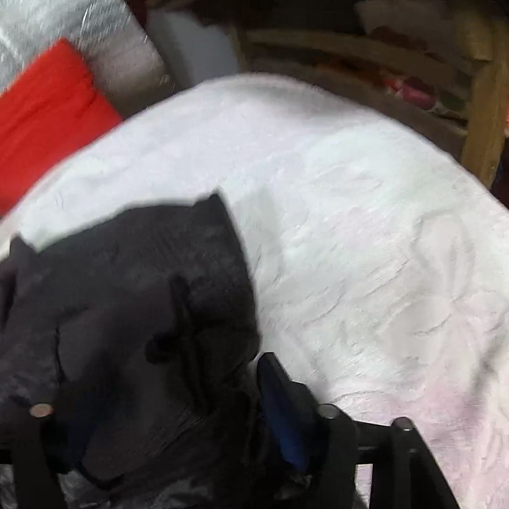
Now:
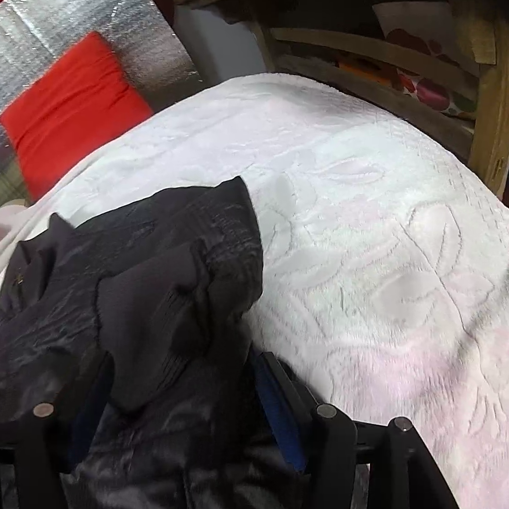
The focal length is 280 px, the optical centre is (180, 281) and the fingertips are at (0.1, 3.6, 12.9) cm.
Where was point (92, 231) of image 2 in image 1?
[53, 257]
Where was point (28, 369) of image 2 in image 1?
out of view
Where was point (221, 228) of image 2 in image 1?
[201, 259]
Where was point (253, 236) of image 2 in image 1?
[240, 267]
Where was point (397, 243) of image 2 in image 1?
[405, 263]
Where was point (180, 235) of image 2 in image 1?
[152, 265]
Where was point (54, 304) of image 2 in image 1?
[13, 345]
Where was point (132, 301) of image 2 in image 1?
[99, 349]
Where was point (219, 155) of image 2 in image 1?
[193, 164]
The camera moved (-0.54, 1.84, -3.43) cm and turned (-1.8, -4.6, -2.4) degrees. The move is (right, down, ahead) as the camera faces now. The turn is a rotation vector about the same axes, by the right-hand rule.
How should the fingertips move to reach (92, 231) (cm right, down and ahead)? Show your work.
In image 1: (53, 257)
Lens distortion: too large to triangulate
Estimated depth ≈ 30.9 cm
Right of the camera ≈ -10.2 cm
Down from the camera ≈ -5.7 cm
From the fingertips = (right, down, depth) - fingertips = (-10.2, -5.7, 30.9) - (0.1, 3.6, 12.9) = (-10.3, -9.3, 18.0) cm
Between the fingers? no
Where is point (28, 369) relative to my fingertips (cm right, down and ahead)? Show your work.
In image 1: out of view, so can't triangulate
Estimated depth ≈ 20.4 cm
Right of the camera ≈ -13.0 cm
Down from the camera ≈ 7.5 cm
From the fingertips = (right, down, depth) - fingertips = (-13.0, 7.5, 20.4) - (0.1, 3.6, 12.9) = (-13.1, 3.9, 7.5) cm
Between the fingers? no
